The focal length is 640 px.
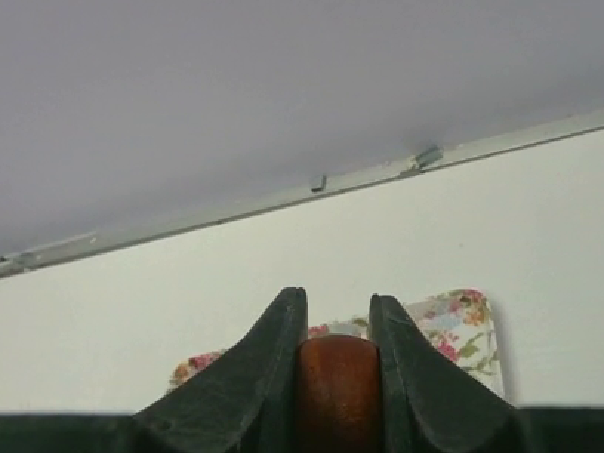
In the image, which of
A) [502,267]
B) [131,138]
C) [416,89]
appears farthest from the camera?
[131,138]

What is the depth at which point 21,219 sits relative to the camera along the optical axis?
84.3cm

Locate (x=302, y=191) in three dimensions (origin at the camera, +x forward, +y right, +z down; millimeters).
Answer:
(695, 2, -37)

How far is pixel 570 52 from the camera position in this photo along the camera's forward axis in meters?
0.52

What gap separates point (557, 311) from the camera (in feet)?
1.47

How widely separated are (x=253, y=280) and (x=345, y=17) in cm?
26.0

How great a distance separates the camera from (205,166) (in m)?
0.71

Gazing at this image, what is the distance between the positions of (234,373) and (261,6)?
484 mm

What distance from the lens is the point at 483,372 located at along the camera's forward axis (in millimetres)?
446

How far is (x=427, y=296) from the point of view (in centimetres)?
51.4

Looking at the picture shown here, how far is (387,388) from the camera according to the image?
0.09 metres

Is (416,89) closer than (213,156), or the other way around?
(416,89)

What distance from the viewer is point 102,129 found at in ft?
2.24

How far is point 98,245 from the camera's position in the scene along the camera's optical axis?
0.82 m

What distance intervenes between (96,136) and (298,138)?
21.6 cm

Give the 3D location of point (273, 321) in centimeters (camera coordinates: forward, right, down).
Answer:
(12.1, -0.5, 1.8)

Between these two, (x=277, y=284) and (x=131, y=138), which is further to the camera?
(x=131, y=138)

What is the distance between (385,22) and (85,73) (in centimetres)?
29.1

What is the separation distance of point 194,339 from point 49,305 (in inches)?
9.93

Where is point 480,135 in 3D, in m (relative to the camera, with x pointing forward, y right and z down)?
(0.614, 0.174, -0.088)

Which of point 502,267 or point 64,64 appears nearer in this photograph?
point 502,267

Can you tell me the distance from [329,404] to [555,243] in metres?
0.43

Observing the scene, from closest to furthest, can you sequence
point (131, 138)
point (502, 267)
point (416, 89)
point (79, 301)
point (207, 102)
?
point (502, 267)
point (416, 89)
point (207, 102)
point (131, 138)
point (79, 301)
